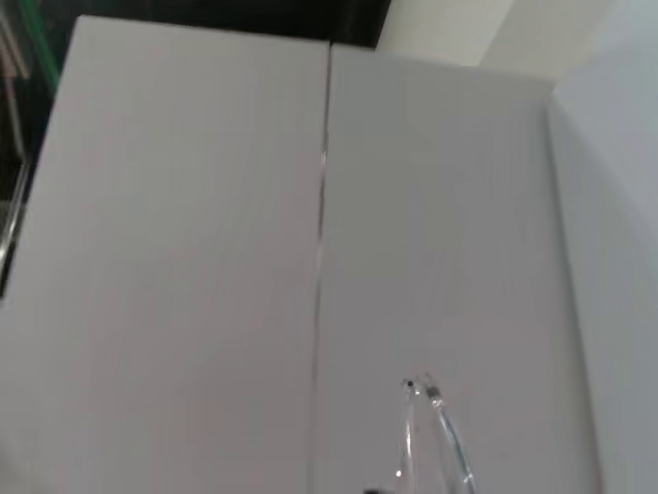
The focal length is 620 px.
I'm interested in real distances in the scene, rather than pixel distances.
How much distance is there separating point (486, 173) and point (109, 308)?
1.839ft

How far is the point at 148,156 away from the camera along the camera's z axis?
0.857m

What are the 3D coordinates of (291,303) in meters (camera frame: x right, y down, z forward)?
(-0.058, 0.070, 0.802)

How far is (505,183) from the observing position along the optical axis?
36.62 inches

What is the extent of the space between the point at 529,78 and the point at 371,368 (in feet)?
1.853

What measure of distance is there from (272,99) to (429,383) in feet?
1.520

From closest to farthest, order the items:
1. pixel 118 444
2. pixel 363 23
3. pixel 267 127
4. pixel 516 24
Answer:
pixel 118 444 → pixel 267 127 → pixel 516 24 → pixel 363 23

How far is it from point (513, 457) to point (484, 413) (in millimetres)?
60

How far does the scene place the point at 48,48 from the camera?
3.325 meters

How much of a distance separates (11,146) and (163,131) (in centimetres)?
341.8

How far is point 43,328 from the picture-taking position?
2.463ft

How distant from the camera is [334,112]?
929mm

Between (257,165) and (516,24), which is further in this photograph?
(516,24)

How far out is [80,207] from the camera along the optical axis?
2.683ft

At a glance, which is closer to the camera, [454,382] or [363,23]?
[454,382]

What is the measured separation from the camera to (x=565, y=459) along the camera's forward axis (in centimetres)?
77.2

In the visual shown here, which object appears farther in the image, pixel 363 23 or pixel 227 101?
pixel 363 23

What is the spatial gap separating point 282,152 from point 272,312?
9.35 inches

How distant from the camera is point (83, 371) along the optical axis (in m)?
0.737

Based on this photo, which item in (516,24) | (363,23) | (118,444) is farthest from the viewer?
(363,23)

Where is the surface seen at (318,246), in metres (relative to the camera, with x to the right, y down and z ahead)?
(-0.024, -0.003, 0.838)

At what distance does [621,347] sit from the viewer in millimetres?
724

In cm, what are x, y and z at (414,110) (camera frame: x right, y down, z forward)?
(12.1, -21.2, 95.5)
